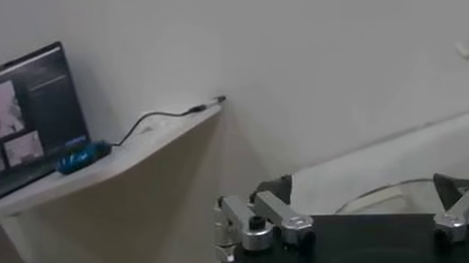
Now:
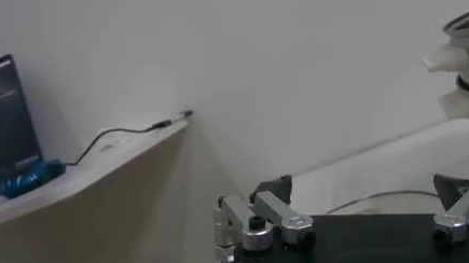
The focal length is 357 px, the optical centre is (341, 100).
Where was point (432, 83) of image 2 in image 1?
[464, 71]
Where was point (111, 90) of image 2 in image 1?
[150, 75]
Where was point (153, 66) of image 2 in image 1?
[189, 52]
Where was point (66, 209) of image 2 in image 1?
[110, 187]
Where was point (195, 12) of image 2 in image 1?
out of view
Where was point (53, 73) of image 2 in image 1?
[97, 59]
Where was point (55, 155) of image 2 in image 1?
[101, 136]
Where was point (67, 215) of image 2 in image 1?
[111, 192]
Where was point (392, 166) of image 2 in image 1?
[422, 154]
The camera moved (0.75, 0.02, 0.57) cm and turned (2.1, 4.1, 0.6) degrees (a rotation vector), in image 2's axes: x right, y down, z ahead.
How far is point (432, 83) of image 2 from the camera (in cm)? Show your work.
In image 1: (464, 71)
Lens distortion: small
With the camera's turn undone = (464, 71) rotated by (-2.1, -4.1, -0.6) degrees = (436, 84)
Shift in x = 436 - 432 = 4 px, too small to triangulate
Depth ~ 75.4 cm
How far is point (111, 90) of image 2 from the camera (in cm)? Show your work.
In image 1: (150, 75)
Lens distortion: small
With the camera's turn undone = (150, 75) rotated by (-2.1, -4.1, -0.6) degrees = (116, 90)
Shift in x = 116 - 111 = 5 px, too small to triangulate
Depth ~ 78.1 cm
